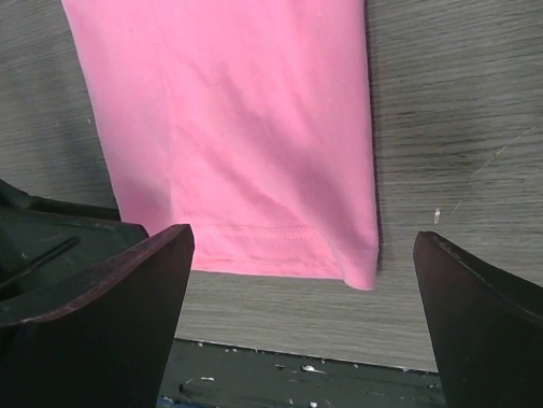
> Must the end effector translate rightward to align with the pink cloth at (219, 41)? (yes/no)
No
> Tell me how far into the scene the pink cloth at (219, 41) sits, measured from the camera. No need to be exact.
The camera sees the pink cloth at (219, 41) at a depth of 244 mm.
